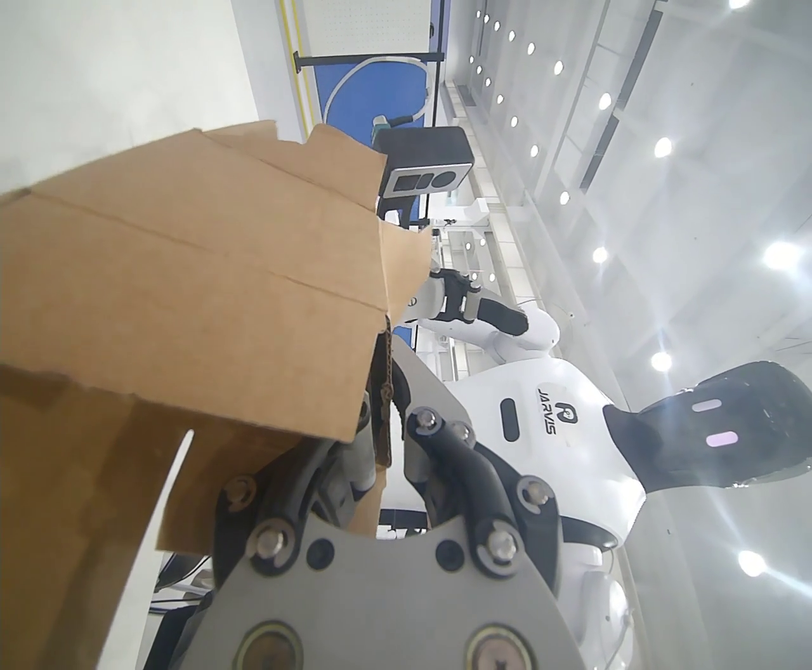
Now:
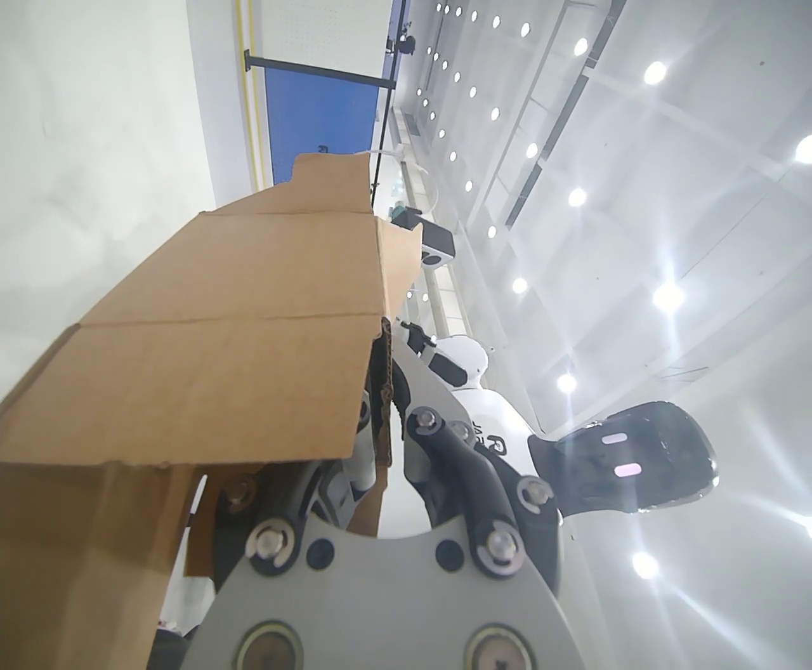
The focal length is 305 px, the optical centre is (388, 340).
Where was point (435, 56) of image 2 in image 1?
[485, 18]
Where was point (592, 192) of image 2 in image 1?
[679, 141]
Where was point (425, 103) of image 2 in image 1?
[479, 70]
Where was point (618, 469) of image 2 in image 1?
[710, 439]
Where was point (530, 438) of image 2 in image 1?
[606, 407]
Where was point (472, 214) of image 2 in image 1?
[540, 181]
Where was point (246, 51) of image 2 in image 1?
[295, 52]
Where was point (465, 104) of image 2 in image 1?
[523, 63]
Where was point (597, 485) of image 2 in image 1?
[685, 457]
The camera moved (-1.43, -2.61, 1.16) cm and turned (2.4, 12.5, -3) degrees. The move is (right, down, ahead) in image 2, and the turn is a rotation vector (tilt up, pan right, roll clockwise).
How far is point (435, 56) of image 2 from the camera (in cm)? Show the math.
Same point in image 1: (485, 18)
Lens distortion: too large to triangulate
Depth by eye ≈ 569.6 cm
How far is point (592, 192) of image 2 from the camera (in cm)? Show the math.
Same point in image 1: (679, 141)
Lens distortion: too large to triangulate
Depth by eye ≈ 403.8 cm
